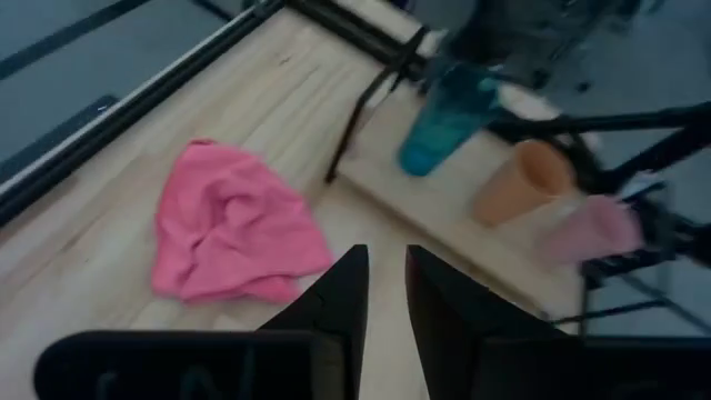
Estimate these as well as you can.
Question: Could you tell me how long the orange-brown cup is in the real world, in m?
Answer: Probably 0.13 meters.

Question: If I'm looking through this camera, how far away is the orange-brown cup, in m?
Answer: Maybe 0.48 meters.

Question: Grasp planning: width of the pink cloth, in m?
Answer: Close to 0.19 meters.

Question: Depth to the pink cloth, please. Use m.
Answer: 0.44 meters from the camera.

